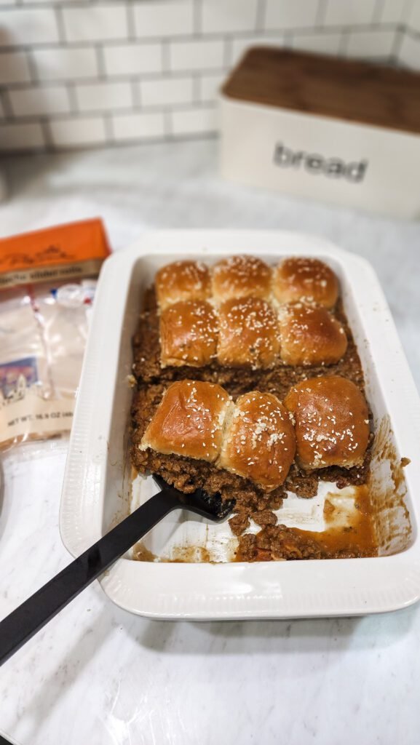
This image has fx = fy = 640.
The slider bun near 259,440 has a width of 7 centimetres.
